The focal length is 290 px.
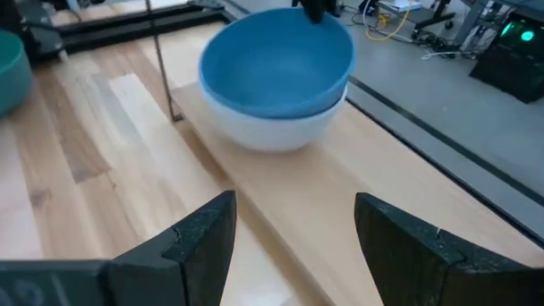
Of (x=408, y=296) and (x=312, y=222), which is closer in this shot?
(x=408, y=296)

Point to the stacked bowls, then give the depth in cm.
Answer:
(280, 90), 36.7 cm

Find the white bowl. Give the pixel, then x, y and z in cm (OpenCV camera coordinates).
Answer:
(271,126), at (0.0, -2.4, 26.8)

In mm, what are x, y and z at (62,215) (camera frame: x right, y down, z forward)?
(-219, 65, 299)

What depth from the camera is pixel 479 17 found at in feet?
8.199

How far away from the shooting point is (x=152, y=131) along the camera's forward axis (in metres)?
0.393

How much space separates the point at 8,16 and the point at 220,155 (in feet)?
1.409

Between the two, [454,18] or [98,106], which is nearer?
[98,106]

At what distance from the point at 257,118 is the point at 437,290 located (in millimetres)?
215

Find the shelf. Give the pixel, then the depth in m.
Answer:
[339, 198], 0.290 m

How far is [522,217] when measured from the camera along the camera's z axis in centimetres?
146.8

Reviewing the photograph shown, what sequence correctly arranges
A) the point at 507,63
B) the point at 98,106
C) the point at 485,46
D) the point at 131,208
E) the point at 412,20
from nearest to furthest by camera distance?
the point at 131,208 < the point at 98,106 < the point at 507,63 < the point at 485,46 < the point at 412,20

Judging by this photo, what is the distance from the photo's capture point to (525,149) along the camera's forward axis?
1.826 m

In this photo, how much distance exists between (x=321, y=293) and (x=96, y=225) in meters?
0.232

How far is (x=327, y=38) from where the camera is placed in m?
0.318

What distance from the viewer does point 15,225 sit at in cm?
28.7

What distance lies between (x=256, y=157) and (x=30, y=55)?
0.422 m

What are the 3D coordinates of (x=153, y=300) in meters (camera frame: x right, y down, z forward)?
(-0.019, 0.024, 0.047)

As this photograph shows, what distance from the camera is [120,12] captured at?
609 millimetres

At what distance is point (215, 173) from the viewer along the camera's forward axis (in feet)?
1.163
